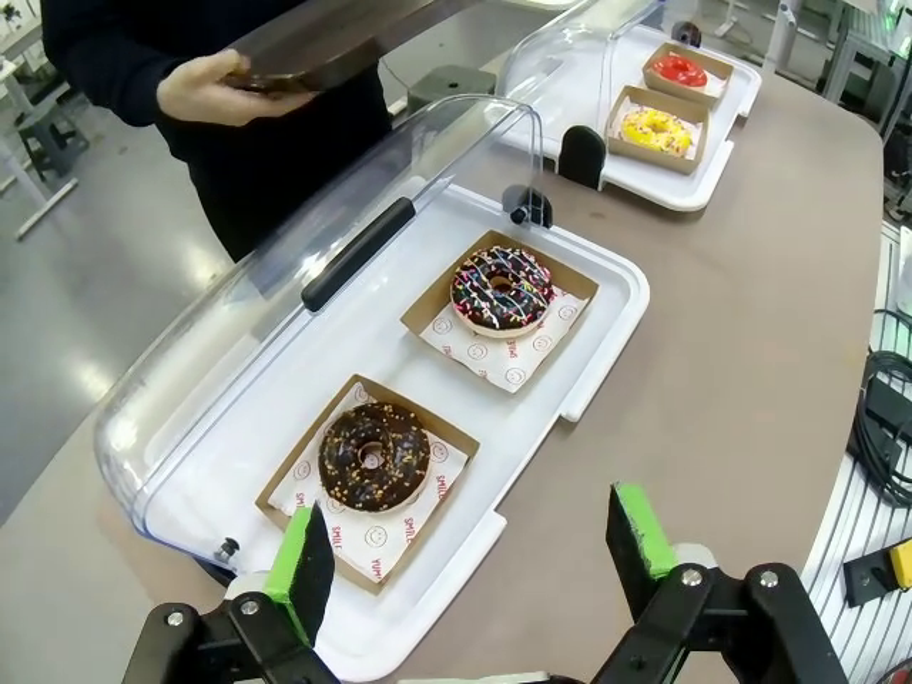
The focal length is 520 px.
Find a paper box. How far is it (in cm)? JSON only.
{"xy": [372, 542], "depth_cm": 39.6}
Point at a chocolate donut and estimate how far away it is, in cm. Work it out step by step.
Pixel: (375, 449)
Endpoints: (374, 403), (374, 512)
Size in the image = 512 - 403 = 109 px
Real size ≈ 8.8 cm
Distance from the camera = focal length × real size / size in the image = 520 × 8.8 / 109 = 42.0 cm
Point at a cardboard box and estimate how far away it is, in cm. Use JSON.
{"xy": [694, 113], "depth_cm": 62.4}
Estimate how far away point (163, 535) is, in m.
0.27
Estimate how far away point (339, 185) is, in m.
0.37
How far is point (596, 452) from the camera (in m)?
0.43
